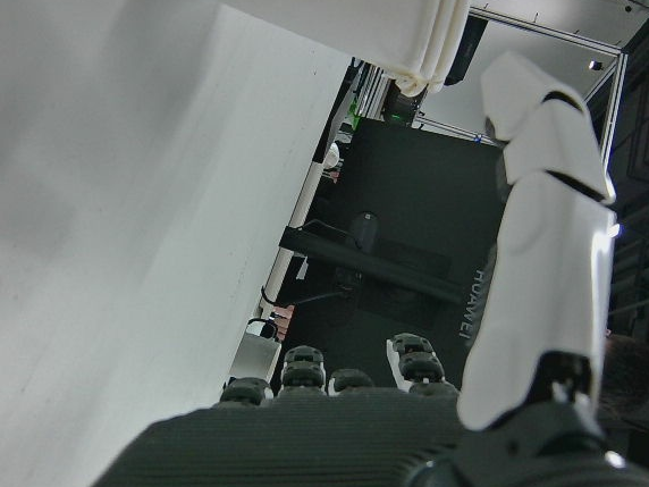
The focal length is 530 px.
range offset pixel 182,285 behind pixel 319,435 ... 26.0cm
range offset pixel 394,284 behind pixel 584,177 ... 67.7cm
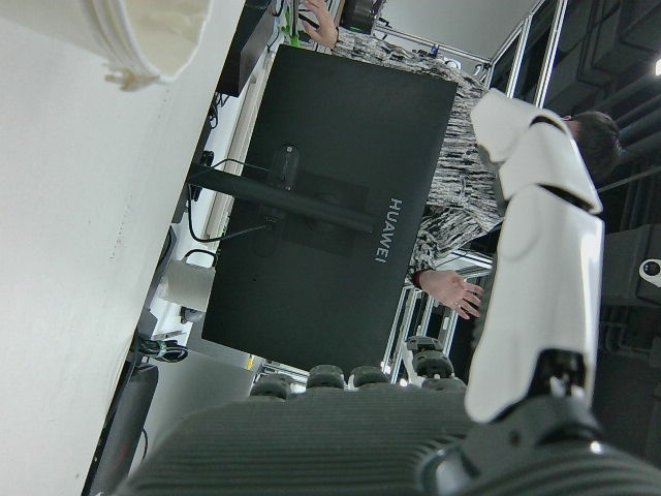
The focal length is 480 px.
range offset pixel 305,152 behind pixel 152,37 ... 61.1cm
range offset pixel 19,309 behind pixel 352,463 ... 21.9cm
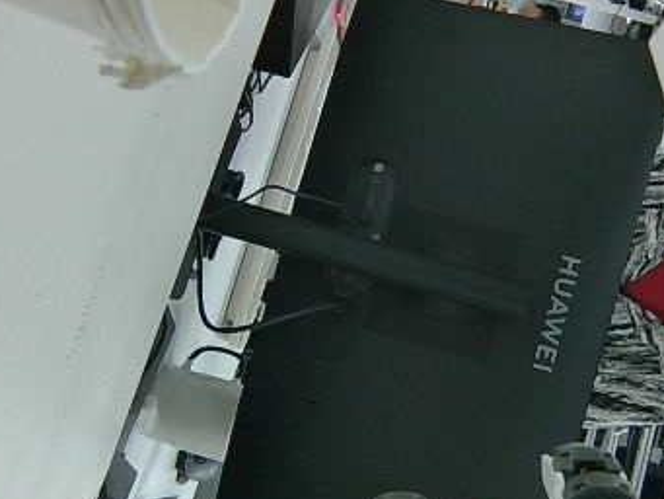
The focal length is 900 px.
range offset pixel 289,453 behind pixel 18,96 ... 46.2cm
